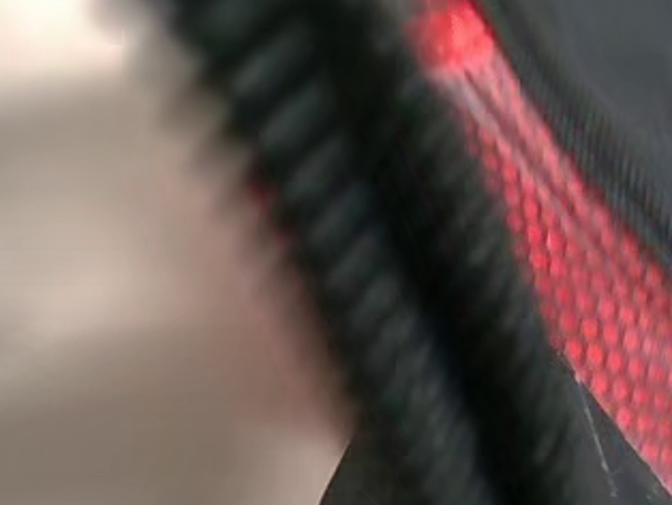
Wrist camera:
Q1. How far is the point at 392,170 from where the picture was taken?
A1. 10.3 cm.

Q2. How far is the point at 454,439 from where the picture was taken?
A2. 8.1 cm.

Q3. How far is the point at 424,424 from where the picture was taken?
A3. 8.2 cm.

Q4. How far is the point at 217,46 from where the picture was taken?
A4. 10.1 cm.

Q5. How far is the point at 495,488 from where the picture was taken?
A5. 7.8 cm.

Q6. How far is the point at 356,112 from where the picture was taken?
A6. 10.5 cm.

